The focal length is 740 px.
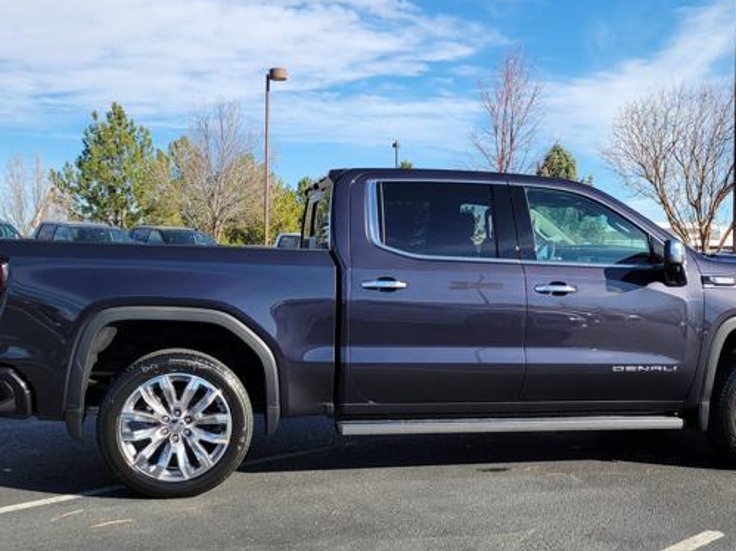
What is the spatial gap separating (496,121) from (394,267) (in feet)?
51.8

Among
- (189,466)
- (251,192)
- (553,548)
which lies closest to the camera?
(553,548)

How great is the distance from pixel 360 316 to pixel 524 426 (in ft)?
3.97

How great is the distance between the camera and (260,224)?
39.8 metres

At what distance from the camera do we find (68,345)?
4197 millimetres

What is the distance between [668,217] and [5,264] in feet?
67.5

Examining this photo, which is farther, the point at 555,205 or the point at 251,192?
the point at 251,192

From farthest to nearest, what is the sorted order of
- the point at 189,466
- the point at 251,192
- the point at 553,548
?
1. the point at 251,192
2. the point at 189,466
3. the point at 553,548

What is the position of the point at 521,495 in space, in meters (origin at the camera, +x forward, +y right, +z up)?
(4.34, 0.91, -1.31)

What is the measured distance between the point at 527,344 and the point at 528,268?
460mm

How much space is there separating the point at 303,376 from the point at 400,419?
0.67 meters

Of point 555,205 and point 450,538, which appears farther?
point 555,205

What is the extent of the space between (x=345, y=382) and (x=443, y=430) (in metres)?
0.65

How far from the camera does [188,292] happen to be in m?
4.23

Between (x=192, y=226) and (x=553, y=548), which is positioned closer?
(x=553, y=548)

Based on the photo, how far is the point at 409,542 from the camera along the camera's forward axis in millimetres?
3663

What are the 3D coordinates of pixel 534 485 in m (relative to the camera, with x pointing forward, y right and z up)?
(4.53, 1.03, -1.30)

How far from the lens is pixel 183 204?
34.9 m

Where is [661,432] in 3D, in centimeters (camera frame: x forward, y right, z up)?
(597, 241, -129)

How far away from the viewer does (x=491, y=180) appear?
4.73m

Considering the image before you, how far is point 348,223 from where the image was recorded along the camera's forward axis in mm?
4529

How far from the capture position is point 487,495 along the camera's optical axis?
4.33 meters

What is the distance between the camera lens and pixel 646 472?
481 cm
